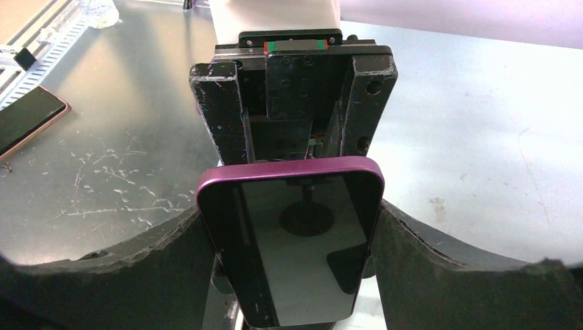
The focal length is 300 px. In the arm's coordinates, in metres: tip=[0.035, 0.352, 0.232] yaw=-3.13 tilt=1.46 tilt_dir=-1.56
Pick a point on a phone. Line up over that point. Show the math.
Phone: pixel (290, 211)
Where the gripper would land: (290, 287)
Error right in the picture ≈ -0.001 m
Error up in the picture ≈ -0.019 m, after correcting for the viewing angle (in raw pixels, the point is above the landing spot)
Picture right, in the arm's axes = (cos(yaw), sin(yaw)) = (cos(-3.13), sin(-3.13)) = (-1.000, -0.012)
Picture up, in the arm's axes = (-sin(yaw), cos(yaw)) = (0.012, -1.000)
Move = error right * picture right + error up * picture up = -0.001 * (-1.000, -0.012) + (-0.019) * (0.012, -1.000) = (0.001, 0.019) m
New position = tip + move = (0.035, 0.352) + (0.001, 0.019) = (0.036, 0.371) m
Length of the move = sqrt(0.001^2 + 0.019^2) = 0.019 m
Already lined up (within 0.02 m)? 0.019 < 0.02, so yes
